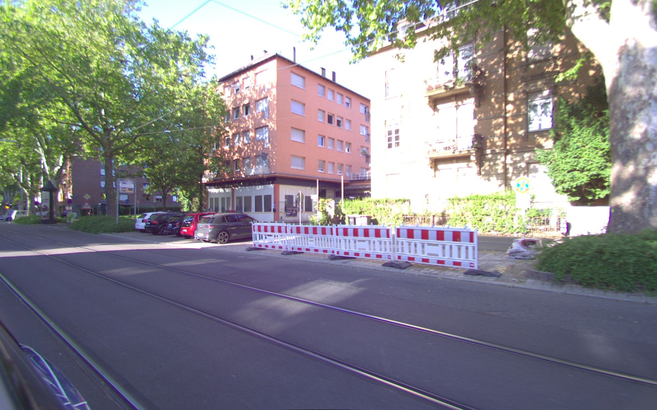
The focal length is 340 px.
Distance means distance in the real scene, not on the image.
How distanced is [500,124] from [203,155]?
2693cm

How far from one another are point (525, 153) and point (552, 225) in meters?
5.33

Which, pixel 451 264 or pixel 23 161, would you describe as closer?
pixel 451 264

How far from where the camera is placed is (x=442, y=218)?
61.2 feet

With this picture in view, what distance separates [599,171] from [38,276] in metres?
18.7

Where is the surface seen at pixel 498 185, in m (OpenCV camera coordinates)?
(10.12, -1.03, 19.80)

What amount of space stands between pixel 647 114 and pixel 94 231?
30.3 m

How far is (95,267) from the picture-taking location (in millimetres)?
9243

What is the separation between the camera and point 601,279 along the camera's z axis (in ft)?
21.4

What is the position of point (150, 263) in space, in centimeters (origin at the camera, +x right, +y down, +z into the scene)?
(-510, 170, 1005)

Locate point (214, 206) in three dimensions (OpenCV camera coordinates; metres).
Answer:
(-13.31, 0.30, 41.82)

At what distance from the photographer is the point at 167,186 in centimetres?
4236

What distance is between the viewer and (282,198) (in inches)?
1345

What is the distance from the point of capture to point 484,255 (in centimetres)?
1082

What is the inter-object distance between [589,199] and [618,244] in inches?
422

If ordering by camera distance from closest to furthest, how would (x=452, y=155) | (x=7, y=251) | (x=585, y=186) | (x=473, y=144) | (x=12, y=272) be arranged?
(x=12, y=272) → (x=7, y=251) → (x=585, y=186) → (x=473, y=144) → (x=452, y=155)

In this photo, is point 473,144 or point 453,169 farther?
point 453,169

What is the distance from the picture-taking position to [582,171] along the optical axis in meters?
14.2

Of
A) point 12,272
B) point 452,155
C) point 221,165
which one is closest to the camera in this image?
point 12,272

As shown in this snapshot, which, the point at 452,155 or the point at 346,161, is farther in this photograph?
the point at 346,161

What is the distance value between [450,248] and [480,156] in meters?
9.87

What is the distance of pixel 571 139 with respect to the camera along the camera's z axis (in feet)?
46.1

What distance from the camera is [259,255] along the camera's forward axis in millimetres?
12599
